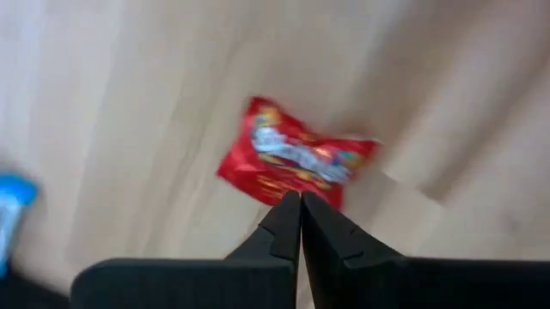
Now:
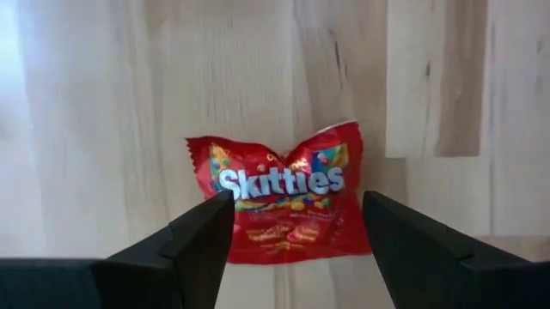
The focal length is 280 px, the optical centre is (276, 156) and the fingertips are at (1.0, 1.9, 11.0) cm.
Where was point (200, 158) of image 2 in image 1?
[253, 111]
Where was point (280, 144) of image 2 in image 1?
[315, 125]
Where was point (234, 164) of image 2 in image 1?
[276, 127]
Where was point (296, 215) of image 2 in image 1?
[299, 182]
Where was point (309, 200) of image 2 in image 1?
[314, 178]
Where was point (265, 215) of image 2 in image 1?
[277, 170]
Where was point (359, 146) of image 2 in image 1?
[370, 159]
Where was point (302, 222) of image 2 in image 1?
[301, 188]
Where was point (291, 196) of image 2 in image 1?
[302, 169]
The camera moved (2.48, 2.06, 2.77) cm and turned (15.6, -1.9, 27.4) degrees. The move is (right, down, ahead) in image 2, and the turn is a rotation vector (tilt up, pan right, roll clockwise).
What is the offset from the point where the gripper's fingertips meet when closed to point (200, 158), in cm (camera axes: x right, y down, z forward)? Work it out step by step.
Match in image 1: (253, 111)
Lens distortion: small
Without the rotation = (253, 111) rotated by (-15.6, 1.9, -27.4) degrees = (262, 198)
Shift in x = 262 - 200 = 62 px
Pixels from centre = 262 - 276 = -14 px
Depth = (focal length * move right - pixels from centre * move ahead) / shift = (280 * 2.48 - (-14) * 2.77) / 62 = (694.4 - (-38.78)) / 62 = 733.18 / 62 = 11.8 cm
Right of the camera = (x - centre x) * depth / focal length = (200 - 276) * 11.8 / 280 = -3.2 cm
Down from the camera = (y - centre y) * depth / focal length = (158 - 156) * 11.8 / 280 = 0.1 cm
From the fingertips = (right, down, depth) - fingertips = (-3.2, 0.1, 11.8) - (1.0, 1.9, 11.0) = (-4.2, -1.8, 0.8) cm
If I closed now, would that point be between the fingertips? maybe
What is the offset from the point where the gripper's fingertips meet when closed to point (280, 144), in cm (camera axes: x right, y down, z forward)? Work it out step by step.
Match in image 1: (315, 125)
Lens distortion: small
Without the rotation = (315, 125) rotated by (-15.6, 1.9, -27.4) degrees = (323, 182)
Shift in x = 323 - 280 = 43 px
Pixels from centre = 323 - 276 = 47 px
Depth = (focal length * move right - pixels from centre * move ahead) / shift = (280 * 2.48 - 47 * 2.77) / 43 = (694.4 - 130.19) / 43 = 564.21 / 43 = 13.1 cm
Right of the camera = (x - centre x) * depth / focal length = (280 - 276) * 13.1 / 280 = 0.2 cm
Down from the camera = (y - centre y) * depth / focal length = (144 - 156) * 13.1 / 280 = -0.6 cm
From the fingertips = (right, down, depth) - fingertips = (0.2, -0.6, 13.1) - (1.0, 1.9, 11.0) = (-0.8, -2.5, 2.1) cm
If I closed now, would that point be between the fingertips? no
